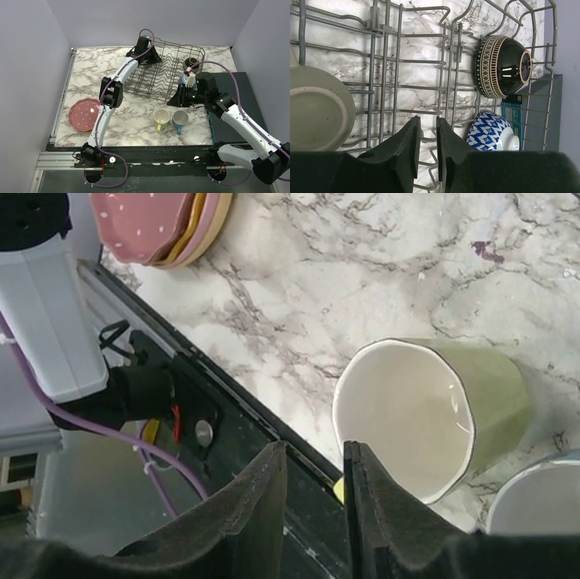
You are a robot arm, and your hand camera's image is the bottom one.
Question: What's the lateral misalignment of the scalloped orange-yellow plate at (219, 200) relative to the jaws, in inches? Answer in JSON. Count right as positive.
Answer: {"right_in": -4.0}

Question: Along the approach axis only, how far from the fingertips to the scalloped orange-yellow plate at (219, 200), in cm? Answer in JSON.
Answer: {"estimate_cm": 34.4}

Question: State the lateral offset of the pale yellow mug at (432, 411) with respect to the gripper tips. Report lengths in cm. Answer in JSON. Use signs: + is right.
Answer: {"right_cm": 7.5}

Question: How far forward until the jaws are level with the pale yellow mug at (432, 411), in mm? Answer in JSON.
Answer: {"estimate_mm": 132}

